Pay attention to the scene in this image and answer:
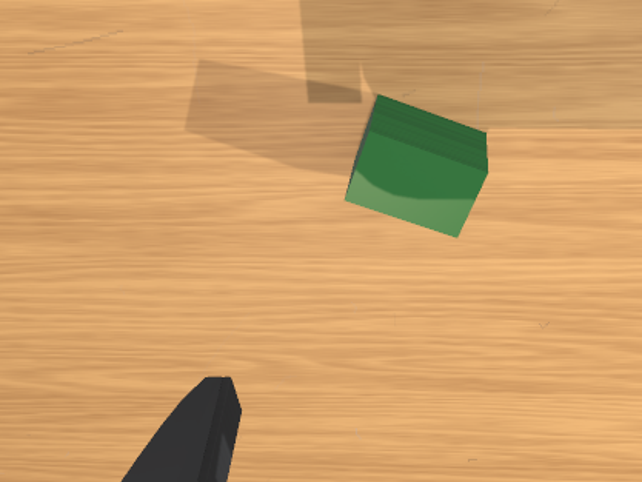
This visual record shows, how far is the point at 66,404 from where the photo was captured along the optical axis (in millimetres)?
269

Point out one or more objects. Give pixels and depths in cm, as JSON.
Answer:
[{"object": "block", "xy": [417, 167], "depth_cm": 17.5}]

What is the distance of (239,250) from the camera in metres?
0.22

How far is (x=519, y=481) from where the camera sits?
0.856 feet

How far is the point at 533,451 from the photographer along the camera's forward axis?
252mm

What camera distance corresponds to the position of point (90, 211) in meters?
0.22

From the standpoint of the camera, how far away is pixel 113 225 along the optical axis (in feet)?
0.74

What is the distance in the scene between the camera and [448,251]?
0.21 metres

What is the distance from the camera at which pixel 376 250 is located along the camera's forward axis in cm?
21.6

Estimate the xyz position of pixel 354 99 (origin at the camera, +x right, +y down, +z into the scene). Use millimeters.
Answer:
(9, -35, 192)

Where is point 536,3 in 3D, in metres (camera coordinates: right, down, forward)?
(0.049, -0.055, 0.171)
